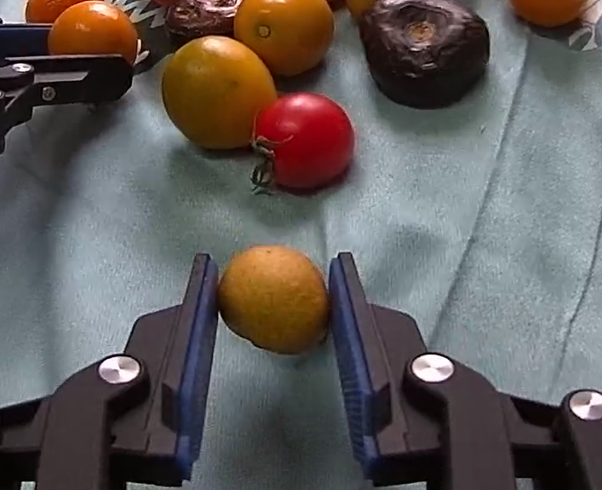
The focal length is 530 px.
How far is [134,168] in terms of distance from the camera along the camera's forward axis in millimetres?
189

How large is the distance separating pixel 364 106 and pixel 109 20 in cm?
10.8

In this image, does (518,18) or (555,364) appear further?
(518,18)

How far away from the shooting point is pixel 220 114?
16.7cm

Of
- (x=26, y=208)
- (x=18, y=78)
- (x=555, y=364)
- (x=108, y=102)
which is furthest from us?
(x=108, y=102)

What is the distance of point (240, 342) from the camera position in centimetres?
14.8

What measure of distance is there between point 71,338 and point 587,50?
0.211m

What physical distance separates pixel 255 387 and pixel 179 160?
0.295 feet

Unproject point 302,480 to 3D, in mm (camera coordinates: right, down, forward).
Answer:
(1, 60, 124)

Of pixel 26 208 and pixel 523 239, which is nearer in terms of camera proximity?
pixel 523 239

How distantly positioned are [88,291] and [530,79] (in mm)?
172

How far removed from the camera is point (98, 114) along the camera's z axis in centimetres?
20.9

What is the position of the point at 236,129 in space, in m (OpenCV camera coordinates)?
(-0.022, -0.038, 0.171)

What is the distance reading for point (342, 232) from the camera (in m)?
0.158

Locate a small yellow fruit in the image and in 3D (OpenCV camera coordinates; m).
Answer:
[274,300], at (-0.006, 0.013, 0.120)

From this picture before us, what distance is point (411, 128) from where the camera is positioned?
17.3 cm

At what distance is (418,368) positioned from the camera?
3.32 inches

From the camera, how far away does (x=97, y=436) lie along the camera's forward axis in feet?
0.221
